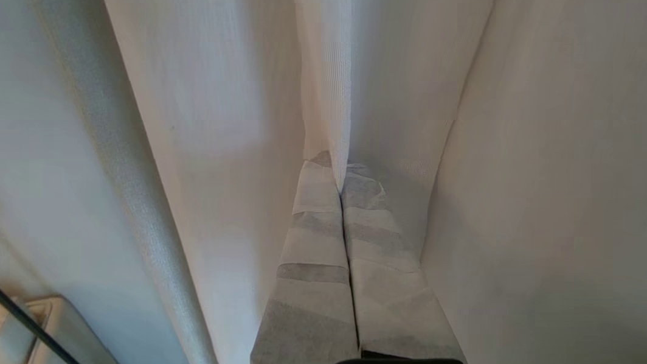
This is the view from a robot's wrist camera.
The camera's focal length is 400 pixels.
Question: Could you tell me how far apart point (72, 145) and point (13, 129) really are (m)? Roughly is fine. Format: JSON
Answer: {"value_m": 0.08}

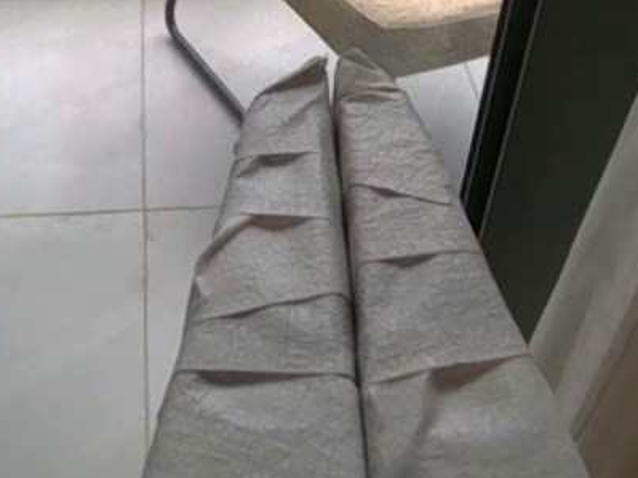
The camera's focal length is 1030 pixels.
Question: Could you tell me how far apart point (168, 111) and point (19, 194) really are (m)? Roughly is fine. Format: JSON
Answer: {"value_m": 0.30}

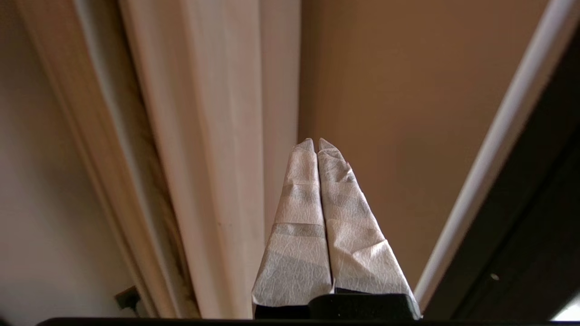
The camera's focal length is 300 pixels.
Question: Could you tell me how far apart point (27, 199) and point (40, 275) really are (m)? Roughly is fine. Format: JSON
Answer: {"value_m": 0.23}

